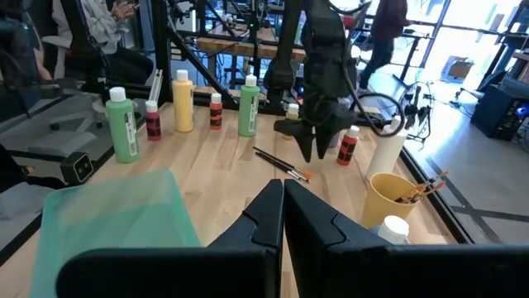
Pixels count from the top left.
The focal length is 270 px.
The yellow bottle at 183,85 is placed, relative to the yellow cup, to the left in this shot.
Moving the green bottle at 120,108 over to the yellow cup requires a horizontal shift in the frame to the right.
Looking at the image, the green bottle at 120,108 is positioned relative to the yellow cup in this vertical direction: up.
